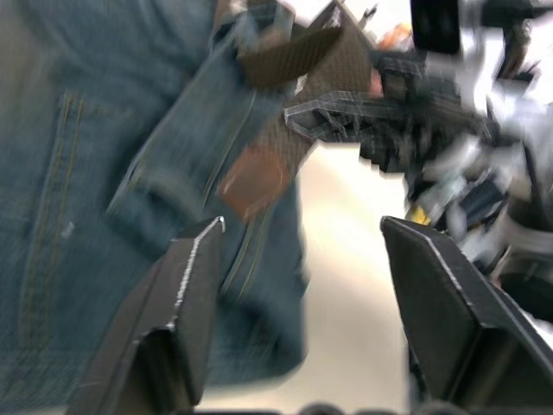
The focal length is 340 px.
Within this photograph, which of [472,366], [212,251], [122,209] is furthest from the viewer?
[122,209]

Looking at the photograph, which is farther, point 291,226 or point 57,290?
point 291,226

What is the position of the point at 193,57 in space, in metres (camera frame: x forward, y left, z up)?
(0.303, 0.072, 0.130)

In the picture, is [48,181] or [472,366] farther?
[48,181]

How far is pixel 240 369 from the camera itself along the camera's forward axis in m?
0.169

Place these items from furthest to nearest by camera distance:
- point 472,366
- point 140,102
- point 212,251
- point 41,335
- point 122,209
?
1. point 140,102
2. point 122,209
3. point 41,335
4. point 212,251
5. point 472,366

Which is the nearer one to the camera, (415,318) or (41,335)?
(415,318)

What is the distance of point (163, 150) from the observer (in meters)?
0.204

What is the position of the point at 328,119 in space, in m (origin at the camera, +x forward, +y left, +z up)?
(0.188, -0.029, 0.047)

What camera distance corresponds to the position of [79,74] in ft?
0.646

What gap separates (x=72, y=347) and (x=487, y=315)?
130 mm

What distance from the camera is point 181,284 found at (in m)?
0.066

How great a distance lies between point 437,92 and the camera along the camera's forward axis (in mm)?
191

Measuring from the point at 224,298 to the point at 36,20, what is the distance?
0.624 feet

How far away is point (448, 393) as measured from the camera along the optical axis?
0.215 ft

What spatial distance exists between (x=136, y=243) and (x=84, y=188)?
1.39 inches

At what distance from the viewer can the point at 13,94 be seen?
0.531 feet

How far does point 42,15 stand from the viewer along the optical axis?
201mm

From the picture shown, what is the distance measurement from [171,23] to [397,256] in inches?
12.29

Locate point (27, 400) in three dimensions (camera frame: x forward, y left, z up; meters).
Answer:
(0.107, 0.078, -0.061)

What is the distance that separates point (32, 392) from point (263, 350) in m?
0.105

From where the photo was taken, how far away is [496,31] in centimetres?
18.7

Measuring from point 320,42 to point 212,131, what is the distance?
95mm
